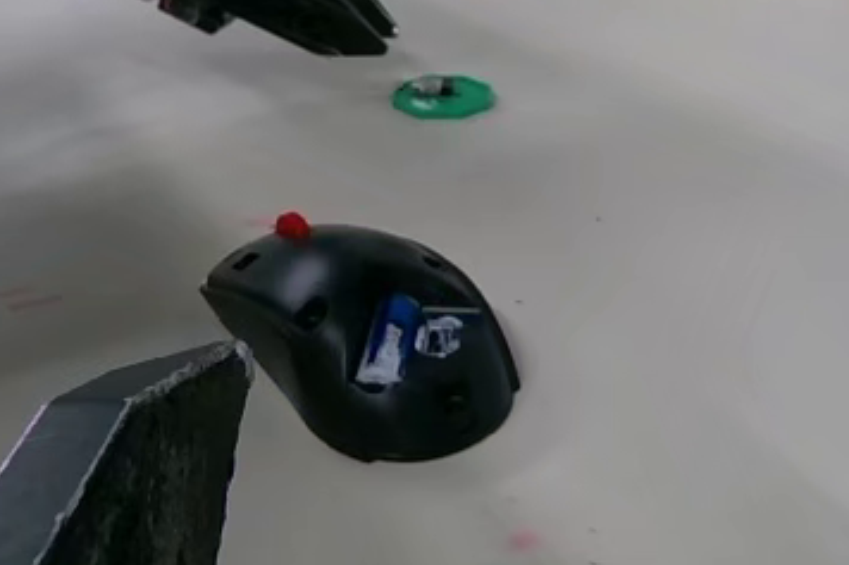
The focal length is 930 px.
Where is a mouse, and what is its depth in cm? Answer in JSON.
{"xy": [380, 342], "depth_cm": 24.4}
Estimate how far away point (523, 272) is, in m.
0.309
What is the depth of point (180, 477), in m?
0.082
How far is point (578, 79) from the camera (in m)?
0.461
